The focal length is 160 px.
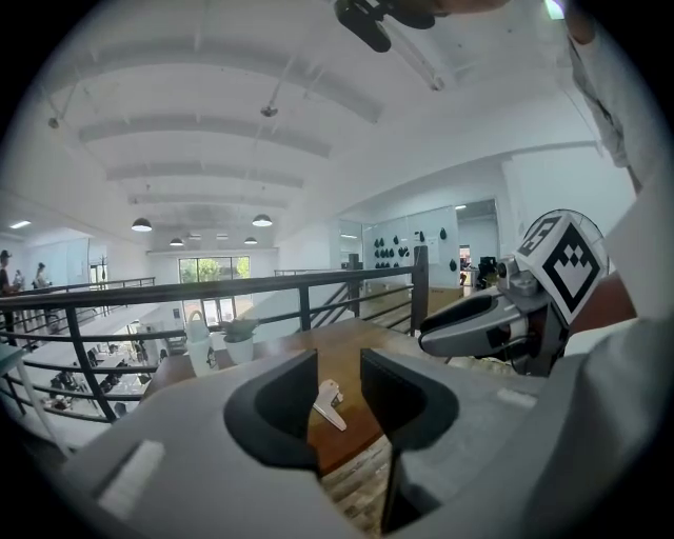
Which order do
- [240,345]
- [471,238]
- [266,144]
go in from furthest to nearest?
[471,238], [266,144], [240,345]

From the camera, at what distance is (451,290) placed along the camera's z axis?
9.162 feet

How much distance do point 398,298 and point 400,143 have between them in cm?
290.8

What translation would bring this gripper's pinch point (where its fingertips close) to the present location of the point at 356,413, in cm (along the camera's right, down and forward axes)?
(3.2, 27.0, 18.4)

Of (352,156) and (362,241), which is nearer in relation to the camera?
(352,156)

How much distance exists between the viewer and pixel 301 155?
309.9cm

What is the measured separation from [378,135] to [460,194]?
1.861m

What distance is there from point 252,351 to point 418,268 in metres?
1.888

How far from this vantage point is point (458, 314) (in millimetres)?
166

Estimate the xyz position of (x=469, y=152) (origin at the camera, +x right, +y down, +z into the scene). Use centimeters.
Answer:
(148.2, -137.1, 125.3)

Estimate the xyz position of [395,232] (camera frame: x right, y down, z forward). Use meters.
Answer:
(1.570, -1.114, 4.236)

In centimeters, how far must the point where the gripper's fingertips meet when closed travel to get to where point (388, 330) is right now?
73.6

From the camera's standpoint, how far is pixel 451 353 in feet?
0.418

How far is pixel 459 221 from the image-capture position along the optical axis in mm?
5128

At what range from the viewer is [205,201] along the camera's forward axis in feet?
11.943

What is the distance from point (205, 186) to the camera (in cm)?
328.1

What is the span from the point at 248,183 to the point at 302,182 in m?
1.530

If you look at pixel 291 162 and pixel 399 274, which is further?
pixel 291 162

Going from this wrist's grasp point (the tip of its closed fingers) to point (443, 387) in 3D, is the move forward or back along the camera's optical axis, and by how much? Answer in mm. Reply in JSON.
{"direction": "back", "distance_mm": 62}

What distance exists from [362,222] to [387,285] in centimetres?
197.9

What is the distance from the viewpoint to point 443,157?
1.500 metres

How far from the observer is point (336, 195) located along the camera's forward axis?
10.329 ft

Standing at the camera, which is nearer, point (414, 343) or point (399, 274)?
point (414, 343)

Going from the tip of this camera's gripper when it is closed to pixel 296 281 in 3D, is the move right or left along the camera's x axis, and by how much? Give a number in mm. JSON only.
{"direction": "left", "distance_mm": 253}

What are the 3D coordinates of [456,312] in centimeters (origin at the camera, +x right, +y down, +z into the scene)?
(14.4, 4.9, 16.7)

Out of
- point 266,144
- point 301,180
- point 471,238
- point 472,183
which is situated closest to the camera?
point 472,183

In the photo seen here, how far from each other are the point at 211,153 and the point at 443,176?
14.469 ft
